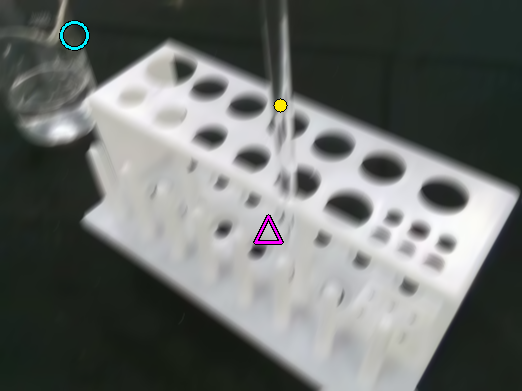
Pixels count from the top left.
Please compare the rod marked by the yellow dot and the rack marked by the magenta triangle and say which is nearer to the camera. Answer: the rod
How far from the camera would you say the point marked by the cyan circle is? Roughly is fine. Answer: about 36 centimeters
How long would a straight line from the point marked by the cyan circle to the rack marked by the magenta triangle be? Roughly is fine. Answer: about 20 centimeters
